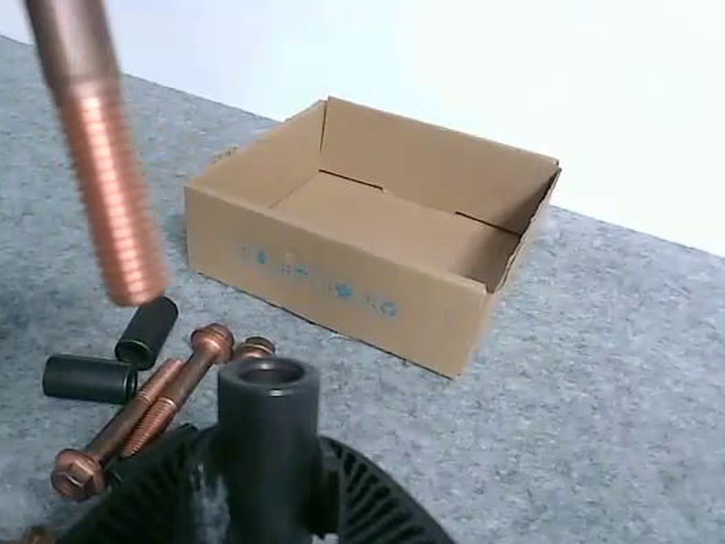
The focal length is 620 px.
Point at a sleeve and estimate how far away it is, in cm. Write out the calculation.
Location: (269, 404)
Endpoints: (218, 463), (322, 459)
Size in the image = sqrt((322 - 218)**2 + (463 - 459)**2) = 104 px
True size ~ 1.9 cm
Depth = focal length * true size / size in the image = 620 * 1.9 / 104 = 11.3 cm
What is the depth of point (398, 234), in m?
0.38
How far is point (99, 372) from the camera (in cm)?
25.1
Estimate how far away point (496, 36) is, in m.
0.39
